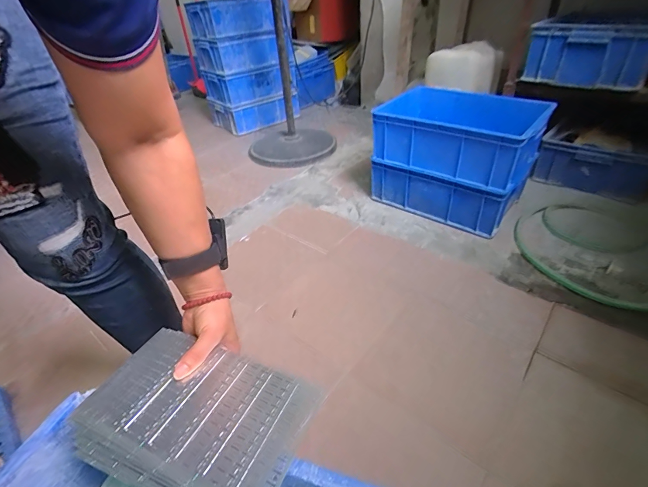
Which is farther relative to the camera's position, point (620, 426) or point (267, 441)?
point (620, 426)

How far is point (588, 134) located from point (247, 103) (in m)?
1.709

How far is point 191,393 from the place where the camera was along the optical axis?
14.31 inches

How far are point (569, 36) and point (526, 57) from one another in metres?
0.304

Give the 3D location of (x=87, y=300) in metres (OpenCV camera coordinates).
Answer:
(-0.333, 0.080, 0.482)

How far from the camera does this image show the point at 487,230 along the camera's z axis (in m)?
1.107

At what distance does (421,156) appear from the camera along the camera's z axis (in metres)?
1.113

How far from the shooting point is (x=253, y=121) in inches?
84.24

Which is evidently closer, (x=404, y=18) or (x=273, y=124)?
(x=404, y=18)

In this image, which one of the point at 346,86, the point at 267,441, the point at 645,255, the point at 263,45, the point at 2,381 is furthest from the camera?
the point at 346,86

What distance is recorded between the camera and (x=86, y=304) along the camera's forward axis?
492mm

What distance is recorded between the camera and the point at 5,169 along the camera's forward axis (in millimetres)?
358

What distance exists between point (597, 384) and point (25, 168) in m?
1.027

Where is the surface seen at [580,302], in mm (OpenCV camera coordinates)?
(666, 153, 886)

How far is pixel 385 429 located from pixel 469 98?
3.665 ft

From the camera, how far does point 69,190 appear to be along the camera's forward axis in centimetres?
40.6

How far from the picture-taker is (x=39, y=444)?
1.226 ft

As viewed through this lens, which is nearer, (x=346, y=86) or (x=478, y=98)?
(x=478, y=98)

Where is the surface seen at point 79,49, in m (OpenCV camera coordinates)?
(-0.170, -0.135, 0.238)

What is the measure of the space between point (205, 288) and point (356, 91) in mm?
2394

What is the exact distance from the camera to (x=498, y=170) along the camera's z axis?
992 mm

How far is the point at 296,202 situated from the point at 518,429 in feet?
3.406

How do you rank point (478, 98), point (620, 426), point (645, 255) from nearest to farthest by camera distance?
point (620, 426)
point (645, 255)
point (478, 98)
